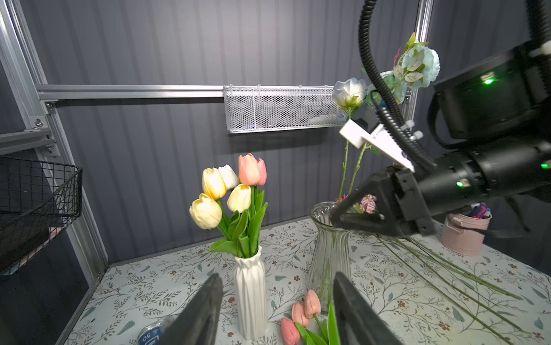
**Question:** To bring the stem seen at (349, 108) to the white vase seen at (249, 270), is the motion to the right or to the left in the image?
(1) right (2) left
**Answer:** (2)

**Question:** In the photo, is the taller pink tulip seen at (263, 169) further right or further left than the stem seen at (349, 108)?
(1) right (2) left
**Answer:** (2)

**Question:** The stem seen at (349, 108) is fixed. To meet it, should the taller pink tulip seen at (263, 169) go farther from the camera or closer to the camera? Select one of those two.
(1) closer (2) farther
**Answer:** (2)

**Question:** With the white vase seen at (249, 270) as the fixed target, is the stem seen at (349, 108) moved down or up in the image?
(1) down (2) up
**Answer:** (1)

**Question:** Does 10 cm of forward motion undershoot the white vase seen at (249, 270), in terms of where the gripper's fingertips end up?
(1) Yes (2) No
**Answer:** (1)

**Question:** Moving the white vase seen at (249, 270) toward the taller pink tulip seen at (263, 169): up or down, as seen in the picture?
(1) up (2) down
**Answer:** (1)

